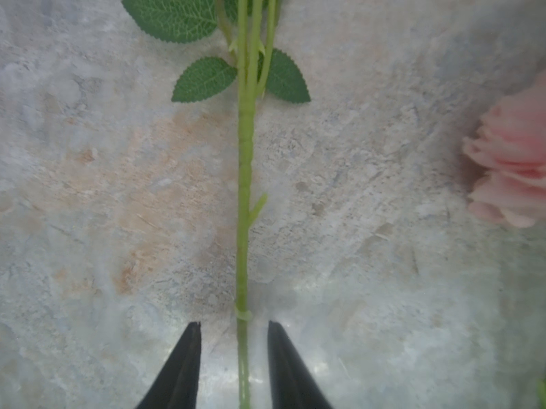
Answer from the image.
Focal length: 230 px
The depth of the spot at (307, 15) is 4.7 in.
Going straight from the spot at (321, 321) to the spot at (10, 111) covers 7.5 in.
Measured in 3D, the distance from the spot at (146, 223) to the spot at (150, 194) is 0.5 in.
The camera is separated from the spot at (146, 223) by 4.3 in.
The range from the camera to the spot at (10, 111) is 3.8 in.
From where the picture was taken, the spot at (321, 321) is about 4.8 in away.
The camera sees the spot at (150, 194) at a depth of 4.3 in.
In this image, the depth of the spot at (319, 182) is roughly 4.8 in.
